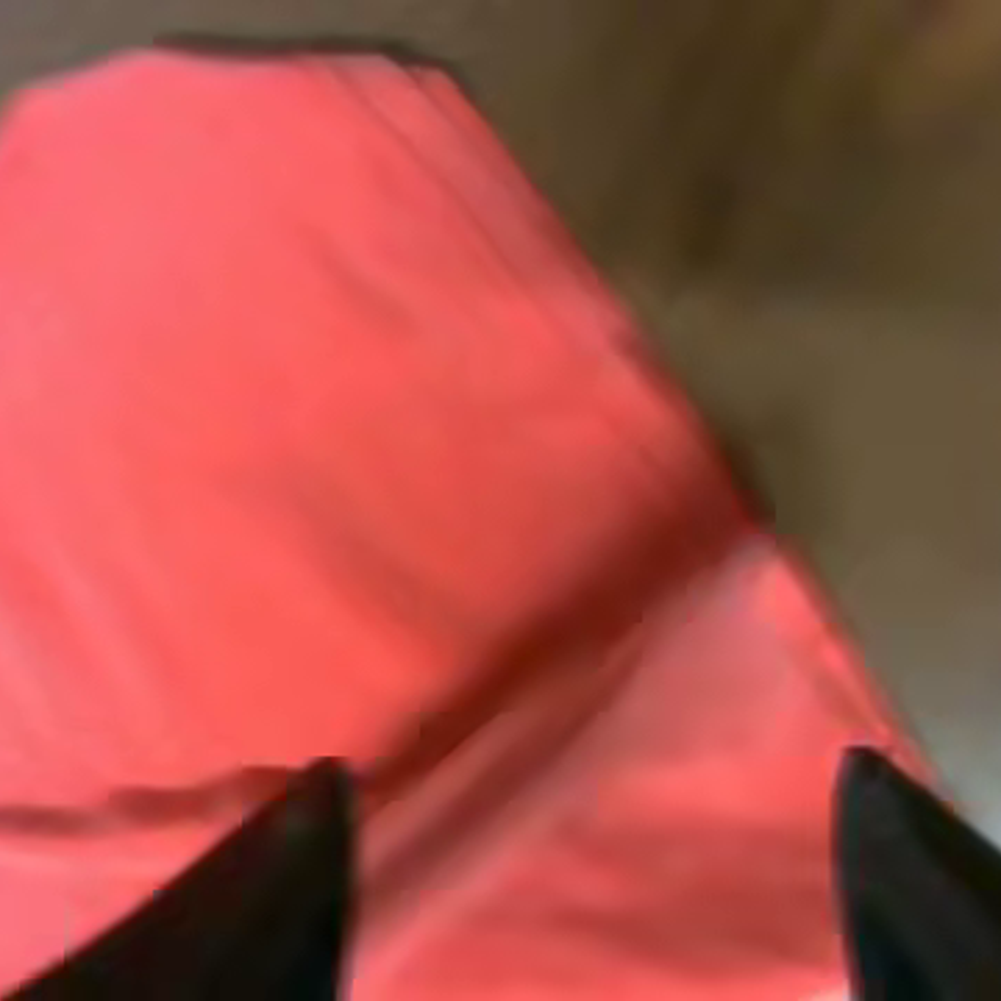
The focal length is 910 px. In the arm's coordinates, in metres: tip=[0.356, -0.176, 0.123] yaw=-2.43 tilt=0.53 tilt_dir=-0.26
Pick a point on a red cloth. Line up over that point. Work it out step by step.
Red cloth: pixel (223, 490)
Spot straight below the gripper: (760, 640)
Offset right in the image ≈ -0.159 m
Offset up in the image ≈ 0.036 m
Image right, in the arm's axes = (cos(yaw), sin(yaw)) = (cos(-2.43), sin(-2.43)) = (-0.757, -0.653)
Image up, in the arm's axes = (-sin(yaw), cos(yaw)) = (0.653, -0.757)
Move = offset right × image right + offset up × image up = -0.159 × (-0.757, -0.653) + 0.036 × (0.653, -0.757) = (0.144, 0.077) m
Goal = tip + move = (0.356, -0.176) + (0.144, 0.077) = (0.500, -0.099) m
Distance to move = √(0.144² + 0.077²) = 0.163 m
Lined up already (within 0.02 m)? 0.163 ≥ 0.02, so no
